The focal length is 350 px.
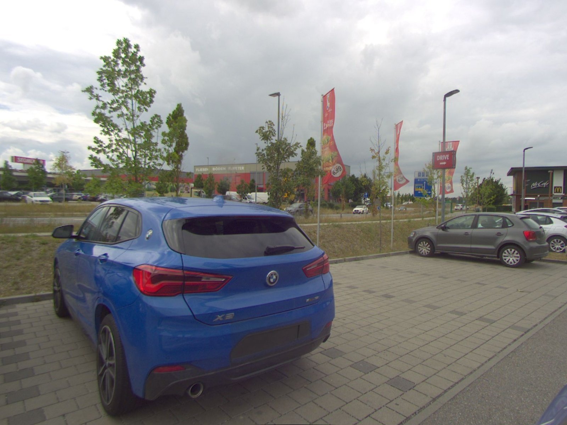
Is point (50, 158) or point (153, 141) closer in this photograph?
point (153, 141)

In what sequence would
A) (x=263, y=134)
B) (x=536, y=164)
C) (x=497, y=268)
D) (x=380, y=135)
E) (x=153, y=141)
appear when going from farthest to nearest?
(x=536, y=164) > (x=380, y=135) > (x=263, y=134) > (x=153, y=141) > (x=497, y=268)

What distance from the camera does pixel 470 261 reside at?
986cm

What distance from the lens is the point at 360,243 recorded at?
21.0 m

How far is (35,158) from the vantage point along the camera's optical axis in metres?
50.0

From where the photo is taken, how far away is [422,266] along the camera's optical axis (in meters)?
8.94

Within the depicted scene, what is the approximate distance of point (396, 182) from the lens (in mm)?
21202

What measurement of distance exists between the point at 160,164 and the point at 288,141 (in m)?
4.82

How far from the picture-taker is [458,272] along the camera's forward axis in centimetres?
820

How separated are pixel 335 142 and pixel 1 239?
12153 millimetres

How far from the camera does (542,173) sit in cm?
6909

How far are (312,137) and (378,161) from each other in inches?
345

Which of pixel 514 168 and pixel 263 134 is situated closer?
pixel 263 134

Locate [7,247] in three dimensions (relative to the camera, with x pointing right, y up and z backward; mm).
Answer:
(-8188, -1009, -10776)

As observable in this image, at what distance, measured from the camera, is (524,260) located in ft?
29.6

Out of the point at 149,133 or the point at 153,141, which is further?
the point at 153,141

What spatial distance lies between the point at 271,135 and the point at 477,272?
327 inches

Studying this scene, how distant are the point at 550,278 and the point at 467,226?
9.40 ft

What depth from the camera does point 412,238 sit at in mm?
11521

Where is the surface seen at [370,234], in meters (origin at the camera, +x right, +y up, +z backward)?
(5.69, -1.39, -22.59)

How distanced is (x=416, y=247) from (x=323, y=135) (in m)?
6.96

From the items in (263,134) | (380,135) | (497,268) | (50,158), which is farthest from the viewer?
(50,158)

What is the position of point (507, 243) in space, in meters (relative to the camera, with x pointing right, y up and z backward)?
(6.23, -0.83, -9.56)
